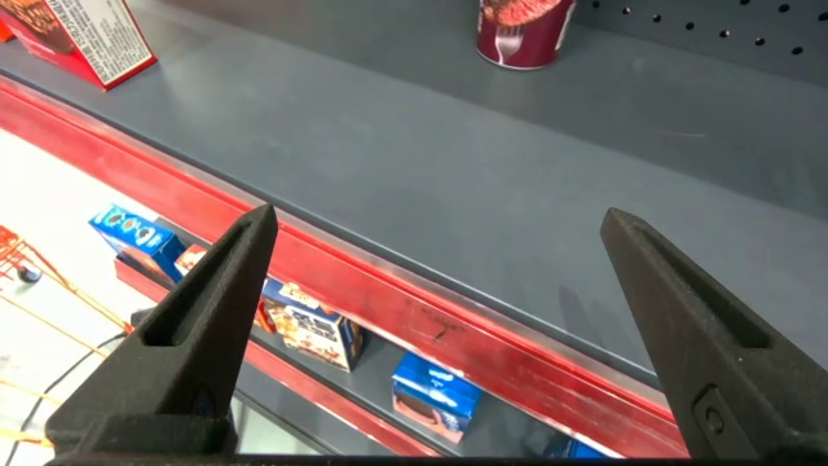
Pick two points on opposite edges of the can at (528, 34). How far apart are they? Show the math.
True size ≈ 6.7 cm
Edge pixels: (478, 34), (563, 34)
Size in the image = 563 - 478 = 85 px
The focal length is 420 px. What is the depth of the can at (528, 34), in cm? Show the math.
Depth = focal length × true size / size in the image = 420 × 6.7 / 85 = 33.1 cm
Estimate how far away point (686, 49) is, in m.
0.370
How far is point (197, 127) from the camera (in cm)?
30.5
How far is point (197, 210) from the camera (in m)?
0.297
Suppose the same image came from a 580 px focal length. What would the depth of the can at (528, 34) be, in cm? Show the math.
Depth = focal length × true size / size in the image = 580 × 6.7 / 85 = 45.7 cm
